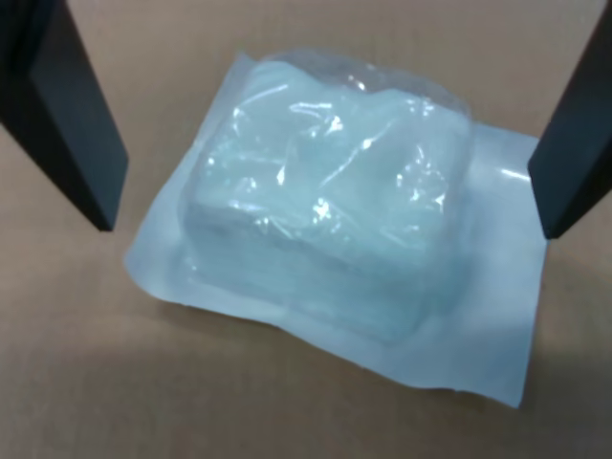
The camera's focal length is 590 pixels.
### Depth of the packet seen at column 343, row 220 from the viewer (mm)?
~109 mm

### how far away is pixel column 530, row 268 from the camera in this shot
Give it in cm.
~13.3 cm

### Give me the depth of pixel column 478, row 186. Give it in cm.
~14.1 cm

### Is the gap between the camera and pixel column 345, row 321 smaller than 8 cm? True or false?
false

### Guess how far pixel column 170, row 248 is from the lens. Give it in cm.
~12.8 cm

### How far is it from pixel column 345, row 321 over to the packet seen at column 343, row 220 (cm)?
~2.5 cm

